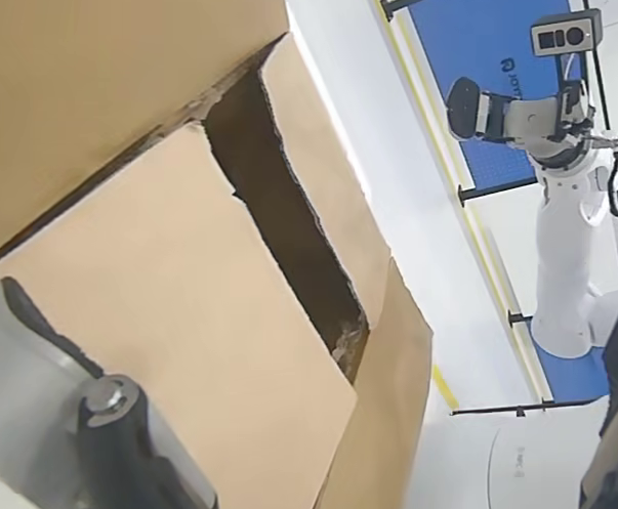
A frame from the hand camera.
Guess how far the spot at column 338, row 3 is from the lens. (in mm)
Approx. 2516 millimeters.
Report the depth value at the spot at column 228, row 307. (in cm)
Approx. 27.4 centimeters.
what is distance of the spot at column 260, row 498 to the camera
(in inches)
Approx. 10.8 inches.
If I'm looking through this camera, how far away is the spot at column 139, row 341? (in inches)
Approx. 8.9 inches.
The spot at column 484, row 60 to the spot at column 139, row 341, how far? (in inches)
Approx. 126.0 inches.
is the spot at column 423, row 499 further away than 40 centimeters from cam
Yes.
